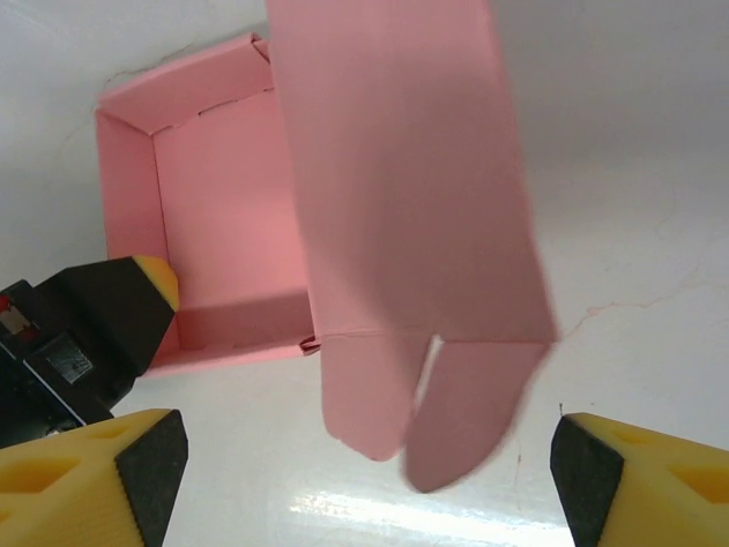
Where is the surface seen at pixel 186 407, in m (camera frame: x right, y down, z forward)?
(-0.107, 0.081, 0.271)

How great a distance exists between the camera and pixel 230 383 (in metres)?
0.261

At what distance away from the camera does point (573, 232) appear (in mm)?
206

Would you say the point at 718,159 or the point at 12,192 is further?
the point at 12,192

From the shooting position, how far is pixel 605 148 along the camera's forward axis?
0.202 m

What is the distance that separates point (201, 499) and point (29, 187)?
247mm

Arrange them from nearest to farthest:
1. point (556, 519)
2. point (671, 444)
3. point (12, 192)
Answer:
point (671, 444) < point (556, 519) < point (12, 192)

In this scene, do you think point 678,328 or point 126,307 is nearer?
point 678,328

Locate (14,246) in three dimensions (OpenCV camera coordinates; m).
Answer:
(-0.252, -0.020, 0.322)

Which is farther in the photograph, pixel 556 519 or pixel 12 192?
pixel 12 192

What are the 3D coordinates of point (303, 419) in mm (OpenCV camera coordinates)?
(-33, 79, 246)

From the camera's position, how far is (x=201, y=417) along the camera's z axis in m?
0.267

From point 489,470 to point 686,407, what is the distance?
8.8cm

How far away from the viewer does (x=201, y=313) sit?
26.8 cm

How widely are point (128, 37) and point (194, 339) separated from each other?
0.202 meters

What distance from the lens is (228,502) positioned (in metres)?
0.260

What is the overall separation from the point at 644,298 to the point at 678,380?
0.120ft

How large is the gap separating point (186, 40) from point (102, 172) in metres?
0.098

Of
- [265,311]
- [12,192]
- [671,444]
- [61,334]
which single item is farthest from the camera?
[12,192]

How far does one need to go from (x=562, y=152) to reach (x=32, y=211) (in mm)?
344

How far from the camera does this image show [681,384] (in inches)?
7.49

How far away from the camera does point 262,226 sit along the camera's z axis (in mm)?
257

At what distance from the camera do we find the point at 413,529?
22.5cm
